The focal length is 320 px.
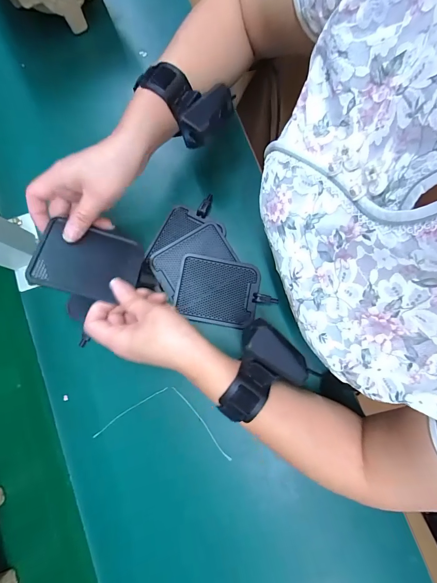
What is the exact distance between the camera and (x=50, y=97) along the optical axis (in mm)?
490

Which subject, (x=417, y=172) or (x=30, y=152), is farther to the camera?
(x=30, y=152)

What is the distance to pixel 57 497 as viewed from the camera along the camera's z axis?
45.2cm

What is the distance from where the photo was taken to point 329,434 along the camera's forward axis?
29.1cm

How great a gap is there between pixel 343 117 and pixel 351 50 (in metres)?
0.036

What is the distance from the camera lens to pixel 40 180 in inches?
12.14

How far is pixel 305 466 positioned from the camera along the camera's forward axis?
0.286m

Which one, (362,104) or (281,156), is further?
(281,156)

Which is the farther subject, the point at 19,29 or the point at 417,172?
the point at 19,29

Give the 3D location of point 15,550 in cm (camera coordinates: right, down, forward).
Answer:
(-24.0, 30.7, 38.4)

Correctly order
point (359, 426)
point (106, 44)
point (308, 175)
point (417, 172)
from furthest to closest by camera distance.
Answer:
point (106, 44)
point (359, 426)
point (308, 175)
point (417, 172)

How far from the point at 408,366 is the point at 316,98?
19.4cm

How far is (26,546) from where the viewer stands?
39.5 cm

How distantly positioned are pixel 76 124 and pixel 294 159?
0.436 metres

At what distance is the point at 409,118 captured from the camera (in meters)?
0.178

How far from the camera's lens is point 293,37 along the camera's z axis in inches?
12.36

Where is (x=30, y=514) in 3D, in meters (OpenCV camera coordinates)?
(-0.238, 0.282, 0.411)

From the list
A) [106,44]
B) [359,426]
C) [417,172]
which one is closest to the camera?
[417,172]

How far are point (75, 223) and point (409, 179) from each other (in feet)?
0.940

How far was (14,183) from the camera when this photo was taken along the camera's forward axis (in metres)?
0.520

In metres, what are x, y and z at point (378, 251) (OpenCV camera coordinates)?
(0.099, -0.025, 0.201)

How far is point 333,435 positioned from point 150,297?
0.709ft
